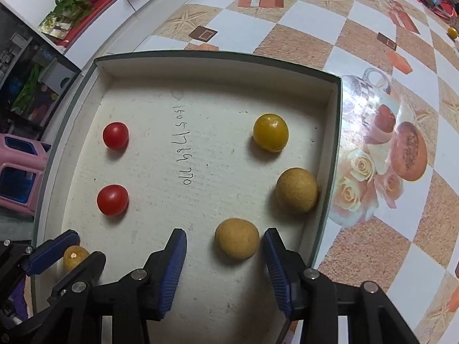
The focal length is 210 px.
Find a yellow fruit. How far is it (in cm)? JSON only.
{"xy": [269, 128], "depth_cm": 12.1}
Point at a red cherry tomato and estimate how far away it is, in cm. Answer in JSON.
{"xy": [112, 198], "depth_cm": 13.1}
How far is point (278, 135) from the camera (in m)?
0.12
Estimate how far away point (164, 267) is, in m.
0.08
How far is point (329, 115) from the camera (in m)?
0.12
